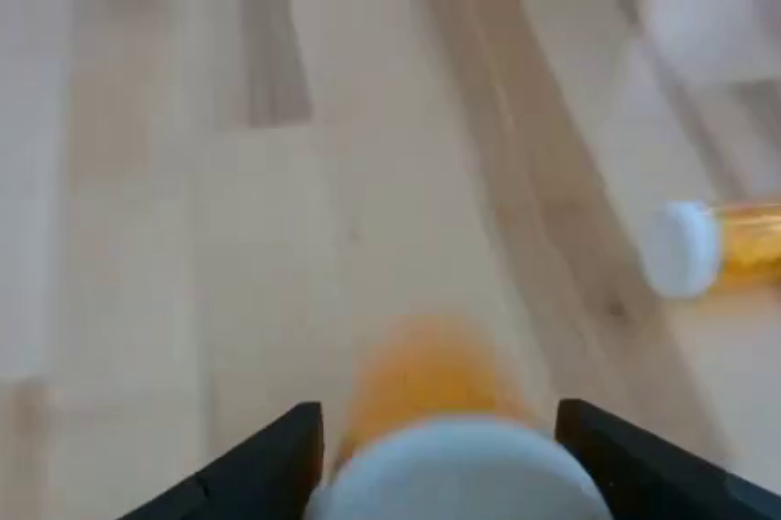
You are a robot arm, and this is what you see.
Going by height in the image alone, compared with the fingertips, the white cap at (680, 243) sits higher.
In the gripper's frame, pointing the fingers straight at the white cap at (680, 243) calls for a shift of 3in right and 1in up.
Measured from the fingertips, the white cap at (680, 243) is 3in away.
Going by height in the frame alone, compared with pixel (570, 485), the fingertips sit higher.
